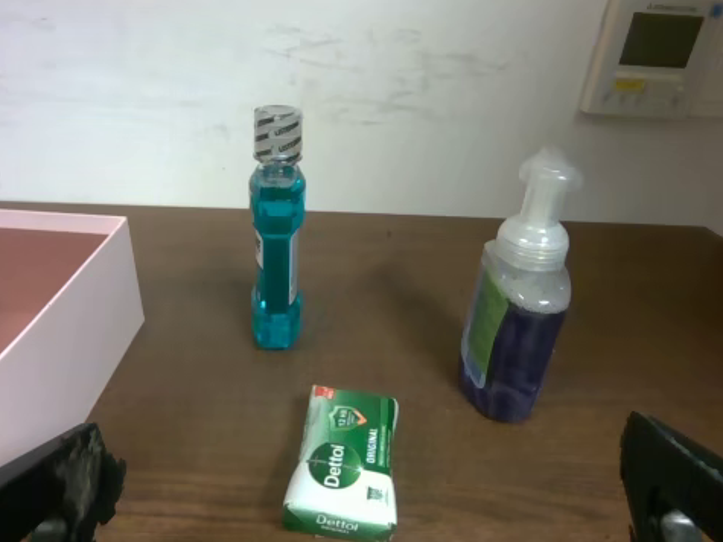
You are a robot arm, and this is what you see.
depth from camera for the wall panel at [667, 54]
A. 37 cm
B. 84 cm
C. 56 cm
C. 56 cm

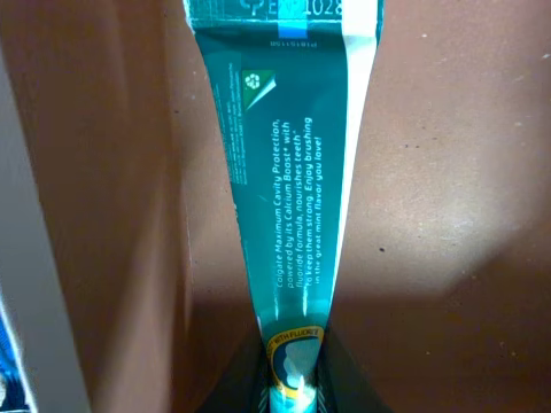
depth from camera for the teal toothpaste tube at [290, 172]
A. 3 cm
B. 2 cm
C. 6 cm
D. 4 cm
C. 6 cm

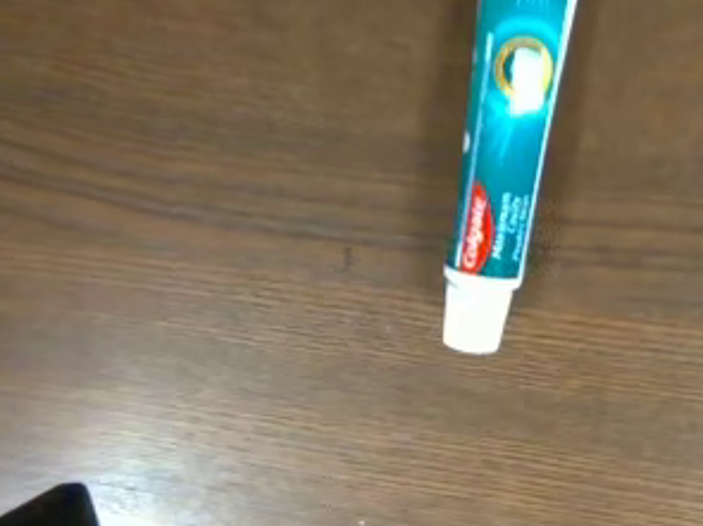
depth from camera for the point at [563, 234]
A. 22 cm
B. 11 cm
A. 22 cm

